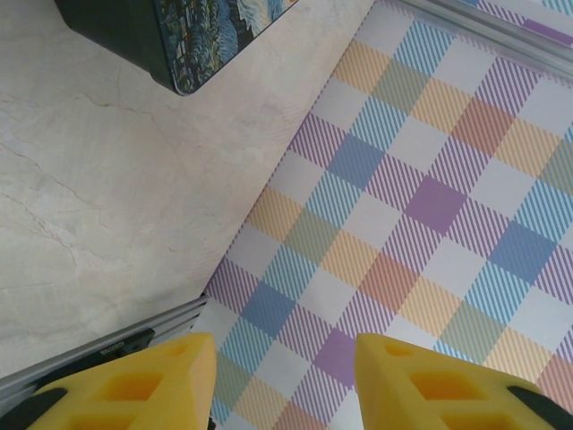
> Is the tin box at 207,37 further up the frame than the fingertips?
yes
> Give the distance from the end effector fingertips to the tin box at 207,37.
14.4 centimeters
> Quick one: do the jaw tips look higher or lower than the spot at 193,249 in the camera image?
lower
